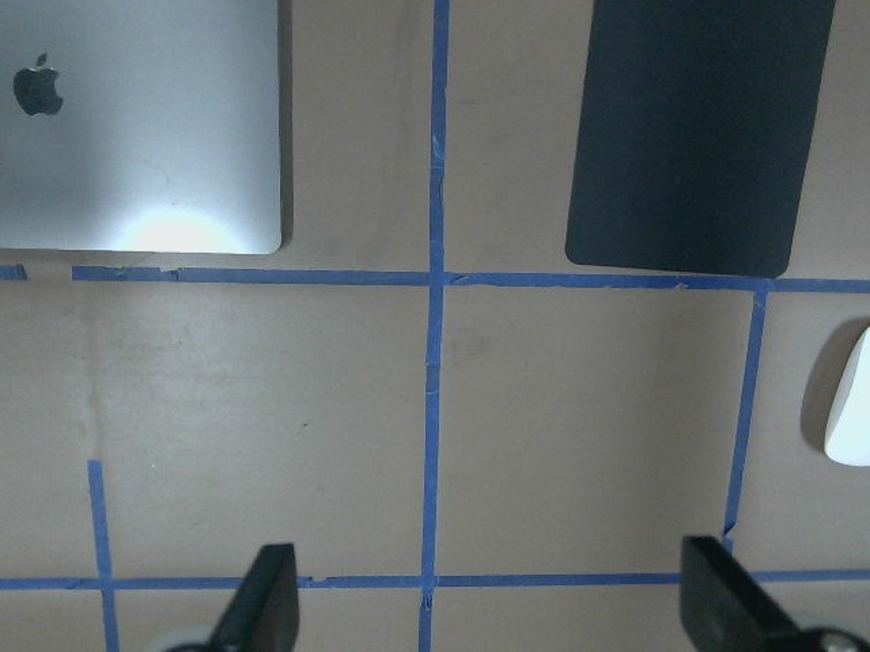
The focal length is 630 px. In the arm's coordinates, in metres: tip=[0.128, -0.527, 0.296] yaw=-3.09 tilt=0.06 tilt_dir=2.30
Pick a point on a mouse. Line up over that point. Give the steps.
Mouse: at (847, 433)
Going straight down, the gripper lands at: (439, 347)
Gap right in the picture ≈ 0.305 m
Gap up in the picture ≈ -0.073 m
Picture right, in the arm's axes = (cos(yaw), sin(yaw)) = (cos(-3.09), sin(-3.09)) = (-0.999, -0.052)
Picture up, in the arm's axes = (-sin(yaw), cos(yaw)) = (0.052, -0.999)
Move = gap right × picture right + gap up × picture up = 0.305 × (-0.999, -0.052) + (-0.073) × (0.052, -0.999) = (-0.308, 0.057) m
New position = tip + move = (0.128, -0.527) + (-0.308, 0.057) = (-0.180, -0.470) m
Length of the move = √((-0.308)² + 0.057²) = 0.313 m
Lined up to begin with (within 0.02 m)? 0.313 ≥ 0.02, so no
